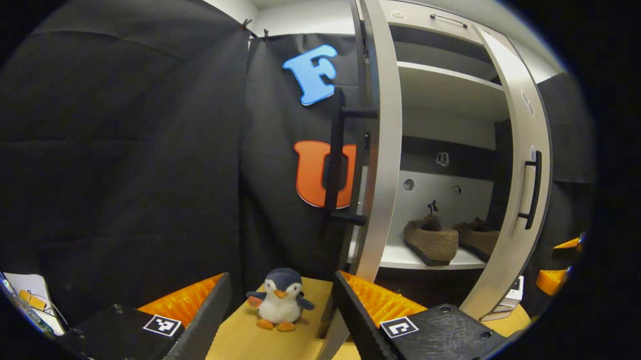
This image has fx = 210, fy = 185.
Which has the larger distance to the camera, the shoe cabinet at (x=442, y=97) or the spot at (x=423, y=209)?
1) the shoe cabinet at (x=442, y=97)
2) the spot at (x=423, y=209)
2
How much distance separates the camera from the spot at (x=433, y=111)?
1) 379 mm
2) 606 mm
2
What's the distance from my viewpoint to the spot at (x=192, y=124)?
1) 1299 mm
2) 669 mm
2
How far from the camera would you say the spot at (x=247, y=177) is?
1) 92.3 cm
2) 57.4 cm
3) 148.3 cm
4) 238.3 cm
1
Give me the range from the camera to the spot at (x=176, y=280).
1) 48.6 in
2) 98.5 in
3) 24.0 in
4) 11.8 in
3
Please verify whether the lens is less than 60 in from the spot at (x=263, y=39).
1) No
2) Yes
2
